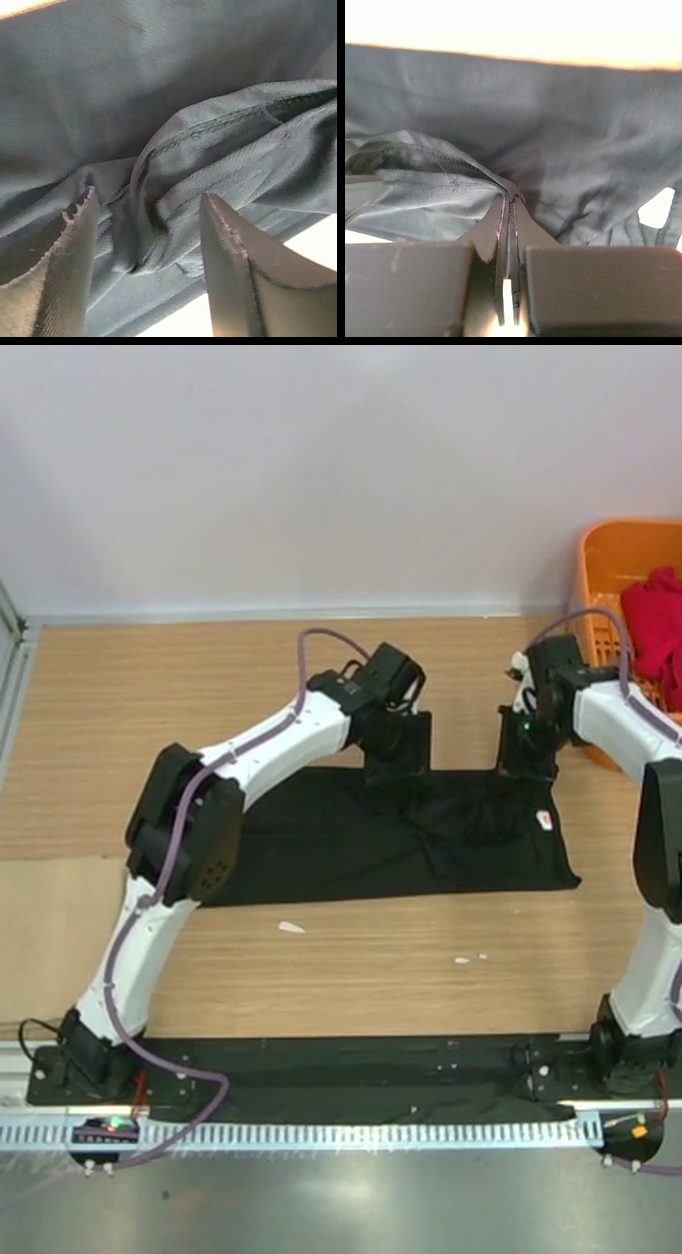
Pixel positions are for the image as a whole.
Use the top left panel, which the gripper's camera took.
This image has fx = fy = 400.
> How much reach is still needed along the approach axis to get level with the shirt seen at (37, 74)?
3.2 centimetres.
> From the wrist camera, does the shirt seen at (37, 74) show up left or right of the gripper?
Left.
